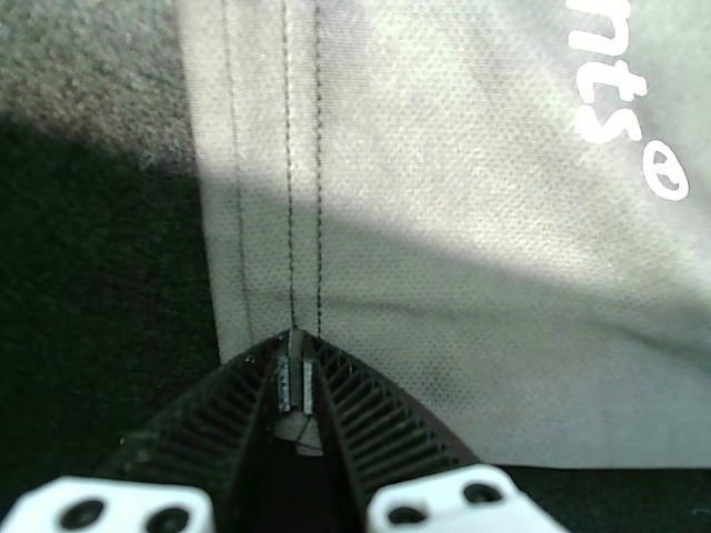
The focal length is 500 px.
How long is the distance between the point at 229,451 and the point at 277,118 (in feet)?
0.237

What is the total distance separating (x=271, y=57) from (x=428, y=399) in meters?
0.094

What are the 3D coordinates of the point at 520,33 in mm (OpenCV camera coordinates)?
(42, -53, 119)

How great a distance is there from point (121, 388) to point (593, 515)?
0.471ft

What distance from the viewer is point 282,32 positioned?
113 millimetres

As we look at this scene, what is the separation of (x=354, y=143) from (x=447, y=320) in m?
0.051

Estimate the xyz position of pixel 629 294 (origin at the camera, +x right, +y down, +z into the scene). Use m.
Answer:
(0.075, 0.009, 0.132)

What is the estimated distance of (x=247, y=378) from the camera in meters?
0.107

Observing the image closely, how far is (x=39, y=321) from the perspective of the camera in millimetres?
128

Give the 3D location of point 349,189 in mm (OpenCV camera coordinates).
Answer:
(2, -17, 122)

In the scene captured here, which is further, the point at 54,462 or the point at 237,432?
the point at 54,462

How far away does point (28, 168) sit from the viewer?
11.8 cm

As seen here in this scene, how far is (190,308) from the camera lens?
12.8cm

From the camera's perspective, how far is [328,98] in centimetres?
11.8

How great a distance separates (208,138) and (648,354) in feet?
0.422

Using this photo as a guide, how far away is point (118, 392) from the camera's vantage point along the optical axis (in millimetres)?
133

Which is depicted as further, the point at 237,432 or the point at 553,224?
the point at 553,224

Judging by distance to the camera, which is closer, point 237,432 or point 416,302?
point 237,432

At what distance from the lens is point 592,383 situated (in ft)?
0.453

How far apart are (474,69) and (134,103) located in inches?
3.11

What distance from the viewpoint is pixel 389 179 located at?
0.123 metres
